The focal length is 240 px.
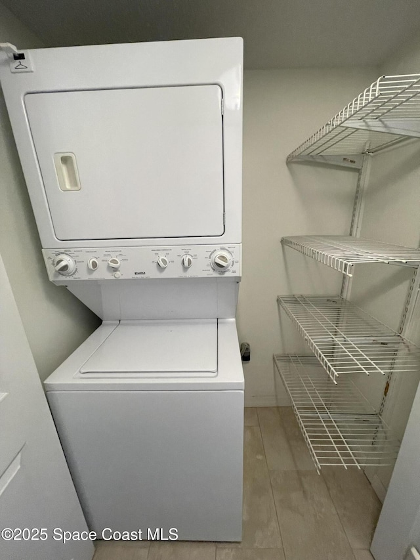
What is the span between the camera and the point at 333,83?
4.82 ft

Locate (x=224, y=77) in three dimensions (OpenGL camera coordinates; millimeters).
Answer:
(52, 743, -884)

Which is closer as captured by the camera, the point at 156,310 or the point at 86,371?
the point at 86,371

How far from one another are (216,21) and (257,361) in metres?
2.13

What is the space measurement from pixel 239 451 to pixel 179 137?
132 centimetres

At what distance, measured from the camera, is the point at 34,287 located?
114cm

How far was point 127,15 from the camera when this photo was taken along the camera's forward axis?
1057 millimetres

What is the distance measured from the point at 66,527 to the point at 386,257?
178 centimetres

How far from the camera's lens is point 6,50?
0.86m

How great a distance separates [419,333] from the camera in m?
1.20

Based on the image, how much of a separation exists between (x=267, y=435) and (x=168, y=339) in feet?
4.26

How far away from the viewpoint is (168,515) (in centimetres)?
121

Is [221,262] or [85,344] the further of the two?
[85,344]

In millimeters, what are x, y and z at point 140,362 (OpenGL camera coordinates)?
(-306, -366, -1068)

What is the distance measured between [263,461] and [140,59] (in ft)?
7.64

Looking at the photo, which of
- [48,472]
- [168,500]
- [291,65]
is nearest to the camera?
[48,472]

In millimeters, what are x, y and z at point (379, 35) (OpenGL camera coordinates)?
(834, 1201, -1188)

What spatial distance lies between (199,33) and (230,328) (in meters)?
1.50

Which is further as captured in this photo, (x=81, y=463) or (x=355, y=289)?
(x=355, y=289)

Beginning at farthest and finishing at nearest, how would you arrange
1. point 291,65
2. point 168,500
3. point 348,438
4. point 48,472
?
point 348,438, point 291,65, point 168,500, point 48,472

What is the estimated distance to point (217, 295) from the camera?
1.30 metres

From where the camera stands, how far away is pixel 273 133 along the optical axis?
1567 millimetres

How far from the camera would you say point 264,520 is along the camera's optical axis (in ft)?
4.56
